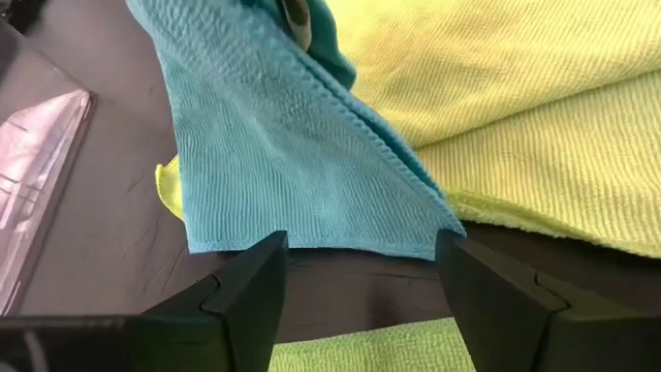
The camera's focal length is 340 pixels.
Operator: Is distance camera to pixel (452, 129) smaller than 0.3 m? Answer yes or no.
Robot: yes
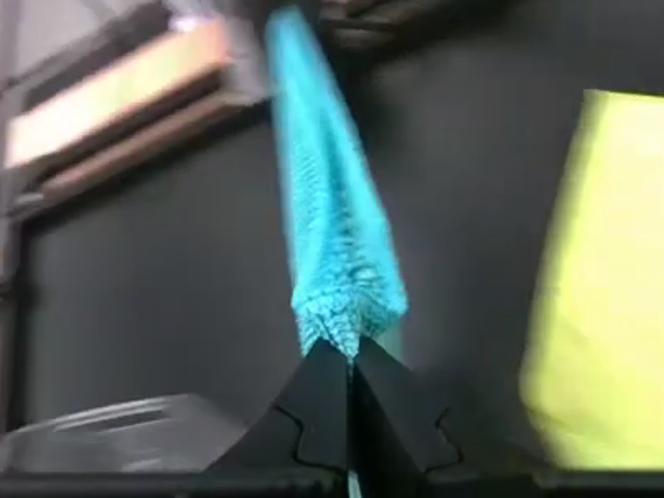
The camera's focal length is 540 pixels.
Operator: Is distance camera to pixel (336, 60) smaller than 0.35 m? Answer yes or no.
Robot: no
